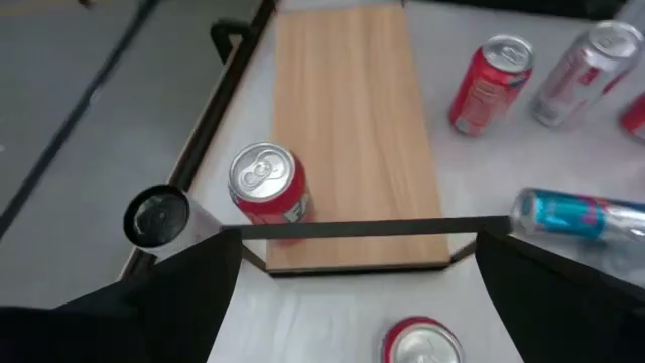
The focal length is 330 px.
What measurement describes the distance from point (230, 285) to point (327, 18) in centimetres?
49.5

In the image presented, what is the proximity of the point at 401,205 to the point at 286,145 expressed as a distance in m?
0.158

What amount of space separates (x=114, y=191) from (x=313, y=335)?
137.0 cm

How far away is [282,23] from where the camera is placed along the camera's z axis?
0.501 meters

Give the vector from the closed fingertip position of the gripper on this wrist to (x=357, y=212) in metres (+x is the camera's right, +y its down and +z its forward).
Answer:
(0.026, 0.011, 0.260)

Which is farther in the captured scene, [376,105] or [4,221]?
[4,221]

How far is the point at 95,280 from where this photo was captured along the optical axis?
4.058ft

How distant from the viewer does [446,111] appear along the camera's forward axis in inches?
18.40

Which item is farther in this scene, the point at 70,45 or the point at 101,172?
the point at 70,45

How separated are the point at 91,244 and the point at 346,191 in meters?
1.354

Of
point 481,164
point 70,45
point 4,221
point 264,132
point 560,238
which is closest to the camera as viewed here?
point 560,238

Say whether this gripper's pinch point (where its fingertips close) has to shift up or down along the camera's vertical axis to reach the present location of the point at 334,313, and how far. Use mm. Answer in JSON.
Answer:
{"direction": "down", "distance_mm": 125}

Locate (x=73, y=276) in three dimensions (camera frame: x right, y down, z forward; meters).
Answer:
(-0.980, 0.356, 1.253)

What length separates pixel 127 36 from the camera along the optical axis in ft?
5.892

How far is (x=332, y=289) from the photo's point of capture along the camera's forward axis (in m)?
0.379

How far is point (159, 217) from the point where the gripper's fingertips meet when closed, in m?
0.207

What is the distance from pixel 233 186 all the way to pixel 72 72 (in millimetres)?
2030

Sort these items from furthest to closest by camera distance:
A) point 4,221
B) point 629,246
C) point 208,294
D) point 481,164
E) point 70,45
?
point 70,45 > point 4,221 > point 481,164 > point 629,246 > point 208,294

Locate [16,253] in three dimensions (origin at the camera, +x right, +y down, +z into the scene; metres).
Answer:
(-1.260, 0.279, 1.319)

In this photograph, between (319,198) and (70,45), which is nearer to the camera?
(319,198)

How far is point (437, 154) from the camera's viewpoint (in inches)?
17.31

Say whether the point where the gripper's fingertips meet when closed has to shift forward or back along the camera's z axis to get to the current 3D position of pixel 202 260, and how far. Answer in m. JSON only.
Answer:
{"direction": "back", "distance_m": 0.029}

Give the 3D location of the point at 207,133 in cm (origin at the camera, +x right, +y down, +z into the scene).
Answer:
(-16.9, -7.4, 46.7)

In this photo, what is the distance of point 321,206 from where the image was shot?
0.376m

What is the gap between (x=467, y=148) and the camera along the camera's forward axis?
44.1 cm

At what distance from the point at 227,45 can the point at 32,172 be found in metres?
1.500

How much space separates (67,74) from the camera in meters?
1.710
